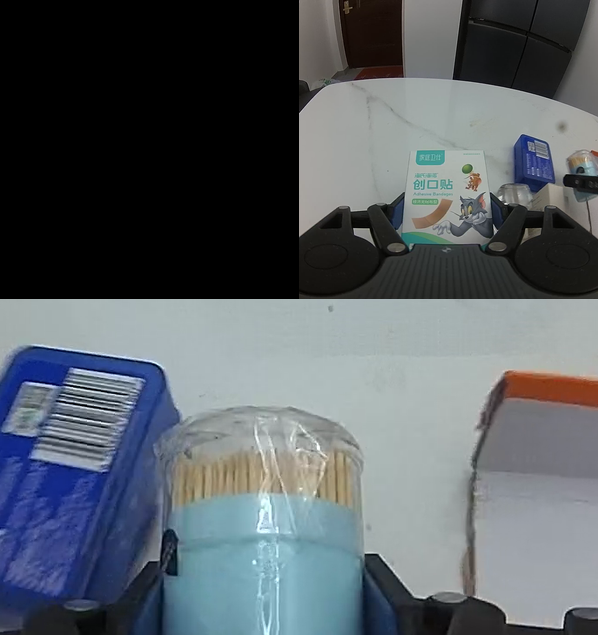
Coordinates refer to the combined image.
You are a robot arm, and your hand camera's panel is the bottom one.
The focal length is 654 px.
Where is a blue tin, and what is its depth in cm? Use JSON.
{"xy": [50, 488], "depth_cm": 17.8}
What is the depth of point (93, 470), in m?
0.181
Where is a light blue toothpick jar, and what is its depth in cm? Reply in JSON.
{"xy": [262, 593], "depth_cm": 11.2}
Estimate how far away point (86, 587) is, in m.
0.164
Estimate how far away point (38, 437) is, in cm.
18.8
